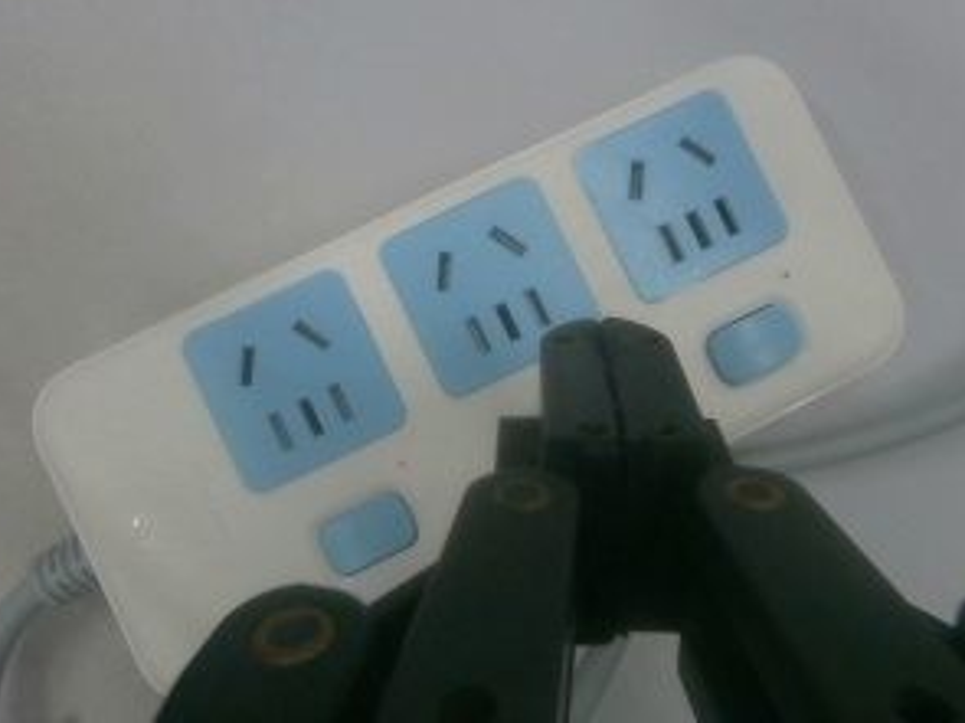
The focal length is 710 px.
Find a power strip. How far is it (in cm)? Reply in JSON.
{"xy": [269, 436], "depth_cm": 13.6}
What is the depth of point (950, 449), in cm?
17.1
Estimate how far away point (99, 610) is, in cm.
16.1
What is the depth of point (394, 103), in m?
0.171
